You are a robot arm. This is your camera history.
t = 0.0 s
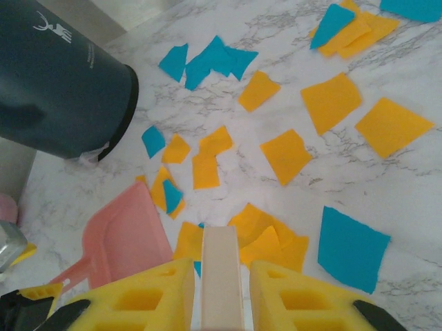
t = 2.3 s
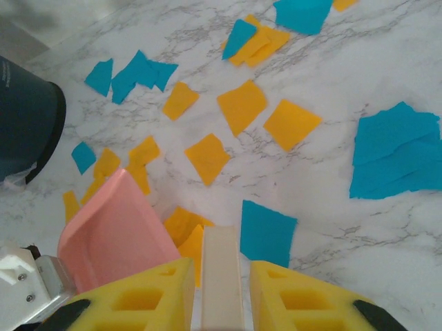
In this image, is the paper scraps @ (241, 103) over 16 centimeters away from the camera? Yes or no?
yes
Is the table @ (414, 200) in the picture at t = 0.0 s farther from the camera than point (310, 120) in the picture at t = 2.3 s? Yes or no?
no
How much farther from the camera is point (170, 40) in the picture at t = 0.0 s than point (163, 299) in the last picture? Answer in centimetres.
45.2 centimeters
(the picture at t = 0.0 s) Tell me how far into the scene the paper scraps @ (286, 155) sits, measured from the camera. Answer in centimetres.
31.2 centimeters
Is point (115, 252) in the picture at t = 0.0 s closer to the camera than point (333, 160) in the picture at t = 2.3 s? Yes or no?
no
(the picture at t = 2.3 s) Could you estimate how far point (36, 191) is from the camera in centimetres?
47.0 centimeters
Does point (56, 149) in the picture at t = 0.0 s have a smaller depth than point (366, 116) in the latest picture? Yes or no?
no
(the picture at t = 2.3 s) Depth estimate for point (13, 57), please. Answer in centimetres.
62.2 centimeters
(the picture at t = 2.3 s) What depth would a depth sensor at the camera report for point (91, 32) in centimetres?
54.7 centimeters
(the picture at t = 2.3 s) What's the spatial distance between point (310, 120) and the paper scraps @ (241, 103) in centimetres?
8.8 centimeters
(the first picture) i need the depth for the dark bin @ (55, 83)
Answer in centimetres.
39.7 centimeters
